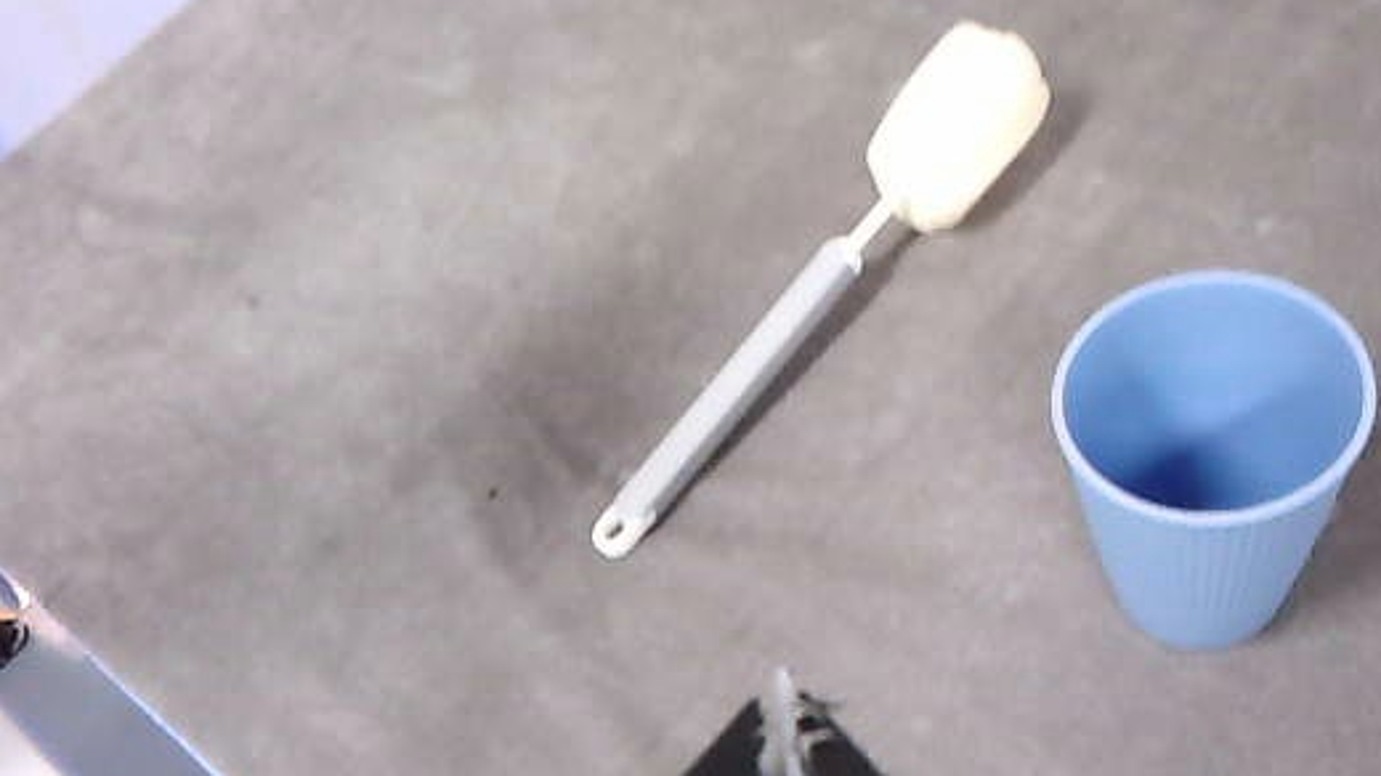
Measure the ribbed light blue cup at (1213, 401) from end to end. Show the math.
Actual span ≈ 10.7 cm
Edges: (1115, 593), (1275, 280)
Span in pixels = sqrt((1275 - 1115)^2 + (593 - 280)^2) = 352 px
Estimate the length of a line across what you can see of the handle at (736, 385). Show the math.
Actual span ≈ 16.9 cm
Edges: (600, 552), (853, 244)
Span in pixels = sqrt((853 - 600)^2 + (552 - 244)^2) = 399 px
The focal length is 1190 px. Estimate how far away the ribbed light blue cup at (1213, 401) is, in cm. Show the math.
Depth = focal length * actual span / span in pixels = 1190 * 10.7 / 352 = 36.2 cm
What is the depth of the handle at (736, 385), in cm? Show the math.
Depth = focal length * actual span / span in pixels = 1190 * 16.9 / 399 = 50.4 cm
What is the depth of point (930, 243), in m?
0.527
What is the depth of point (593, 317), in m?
0.554
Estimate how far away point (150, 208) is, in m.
0.685
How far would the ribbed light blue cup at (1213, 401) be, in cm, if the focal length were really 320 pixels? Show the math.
Depth = focal length * actual span / span in pixels = 320 * 10.7 / 352 = 9.7 cm
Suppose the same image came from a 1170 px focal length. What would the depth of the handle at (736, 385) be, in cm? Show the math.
Depth = focal length * actual span / span in pixels = 1170 * 16.9 / 399 = 49.6 cm
